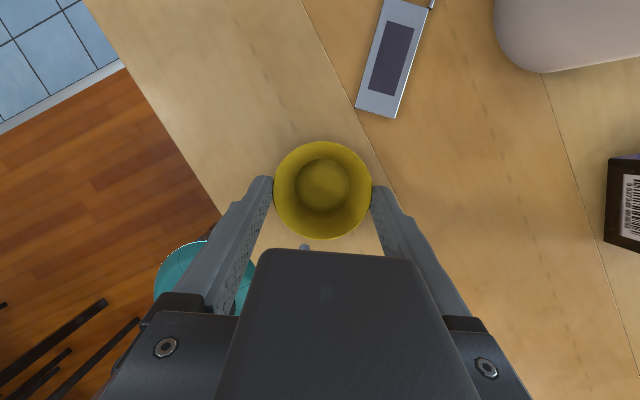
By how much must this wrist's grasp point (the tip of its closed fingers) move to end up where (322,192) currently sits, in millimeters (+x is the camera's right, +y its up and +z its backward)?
(0, 0, -21)

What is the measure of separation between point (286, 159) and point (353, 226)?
0.061 metres

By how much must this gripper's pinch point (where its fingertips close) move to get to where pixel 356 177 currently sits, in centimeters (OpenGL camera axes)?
(2.4, 1.0, -0.7)

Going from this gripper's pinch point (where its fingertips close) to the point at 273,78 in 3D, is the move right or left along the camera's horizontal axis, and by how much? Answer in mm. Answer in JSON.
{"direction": "left", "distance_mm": 35}

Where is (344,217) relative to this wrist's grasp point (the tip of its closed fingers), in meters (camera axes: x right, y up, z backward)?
(0.016, -0.017, -0.011)

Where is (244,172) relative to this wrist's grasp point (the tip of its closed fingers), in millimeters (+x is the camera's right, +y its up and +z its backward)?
(-60, 16, -30)

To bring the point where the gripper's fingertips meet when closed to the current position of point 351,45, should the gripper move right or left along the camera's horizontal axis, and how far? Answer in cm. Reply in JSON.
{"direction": "right", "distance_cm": 2.1}

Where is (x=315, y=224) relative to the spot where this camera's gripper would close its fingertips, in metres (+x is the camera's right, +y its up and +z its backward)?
(-0.005, -0.022, -0.012)

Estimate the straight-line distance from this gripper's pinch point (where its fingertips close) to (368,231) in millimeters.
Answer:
65

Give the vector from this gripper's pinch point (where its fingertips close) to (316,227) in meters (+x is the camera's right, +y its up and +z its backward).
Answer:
(-0.004, -0.024, -0.010)

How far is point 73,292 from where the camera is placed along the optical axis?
1.207 m

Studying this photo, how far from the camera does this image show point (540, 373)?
24.2 centimetres

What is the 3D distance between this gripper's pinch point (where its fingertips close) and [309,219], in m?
0.026

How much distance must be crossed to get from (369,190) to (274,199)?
0.199ft

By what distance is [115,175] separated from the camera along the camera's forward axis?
1093 mm

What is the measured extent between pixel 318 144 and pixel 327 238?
0.200 feet

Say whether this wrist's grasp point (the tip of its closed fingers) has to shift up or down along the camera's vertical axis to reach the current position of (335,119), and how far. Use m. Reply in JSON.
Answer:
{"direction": "up", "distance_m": 0.055}

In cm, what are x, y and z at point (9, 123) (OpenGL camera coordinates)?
(-125.6, 30.9, -104.0)

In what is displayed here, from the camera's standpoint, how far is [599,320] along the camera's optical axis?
231 millimetres

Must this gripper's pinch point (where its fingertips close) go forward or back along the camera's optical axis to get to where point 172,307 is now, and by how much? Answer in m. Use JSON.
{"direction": "back", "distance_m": 0.099}
